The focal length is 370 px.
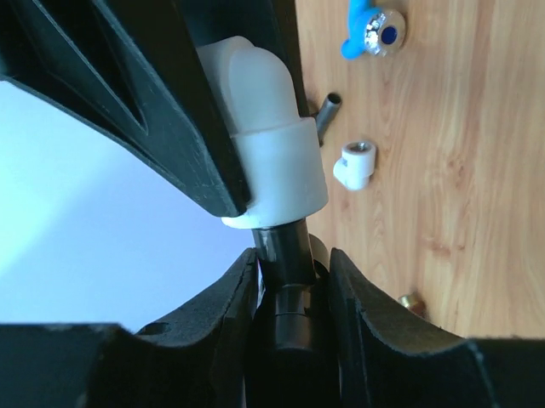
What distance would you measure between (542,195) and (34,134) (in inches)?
26.46

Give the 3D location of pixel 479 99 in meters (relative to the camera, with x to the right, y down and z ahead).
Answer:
(0.154, -0.078, 0.262)

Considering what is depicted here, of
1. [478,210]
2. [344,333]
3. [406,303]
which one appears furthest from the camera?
[406,303]

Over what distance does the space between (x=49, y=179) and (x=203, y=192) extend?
0.629 m

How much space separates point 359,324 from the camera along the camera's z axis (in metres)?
0.075

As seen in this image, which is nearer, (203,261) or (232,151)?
(232,151)

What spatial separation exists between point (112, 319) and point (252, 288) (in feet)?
2.545

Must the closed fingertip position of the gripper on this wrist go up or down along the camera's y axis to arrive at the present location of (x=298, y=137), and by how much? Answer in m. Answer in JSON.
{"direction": "up", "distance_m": 0.039}

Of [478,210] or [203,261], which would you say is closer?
[478,210]

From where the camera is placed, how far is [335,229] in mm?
574

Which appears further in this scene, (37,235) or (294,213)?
(37,235)

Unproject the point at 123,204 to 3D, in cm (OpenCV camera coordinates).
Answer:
(-26.9, 0.1, 68.9)

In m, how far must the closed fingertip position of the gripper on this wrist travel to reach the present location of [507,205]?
0.204

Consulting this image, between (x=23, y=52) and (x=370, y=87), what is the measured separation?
33.5cm

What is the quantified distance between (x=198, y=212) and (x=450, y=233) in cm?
52.0

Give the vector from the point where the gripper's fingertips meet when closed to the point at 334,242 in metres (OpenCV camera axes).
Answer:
(0.092, 0.044, 0.444)

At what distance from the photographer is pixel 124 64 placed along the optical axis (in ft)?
0.316

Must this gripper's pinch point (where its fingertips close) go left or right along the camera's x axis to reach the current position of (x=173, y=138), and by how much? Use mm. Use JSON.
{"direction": "left", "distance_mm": 36}

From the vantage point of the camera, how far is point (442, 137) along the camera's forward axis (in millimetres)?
308

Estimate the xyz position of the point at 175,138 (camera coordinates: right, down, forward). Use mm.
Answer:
(-26, -18, 101)

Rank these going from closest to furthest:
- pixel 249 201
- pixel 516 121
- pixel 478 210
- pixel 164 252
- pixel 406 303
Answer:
pixel 249 201 → pixel 516 121 → pixel 478 210 → pixel 406 303 → pixel 164 252

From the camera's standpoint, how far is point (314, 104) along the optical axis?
0.516 meters

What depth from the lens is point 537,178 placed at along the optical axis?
9.28 inches

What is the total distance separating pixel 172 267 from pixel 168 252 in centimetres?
3.9

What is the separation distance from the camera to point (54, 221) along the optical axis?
2.175 ft

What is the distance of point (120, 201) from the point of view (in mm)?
686

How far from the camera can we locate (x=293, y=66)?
12.5 cm
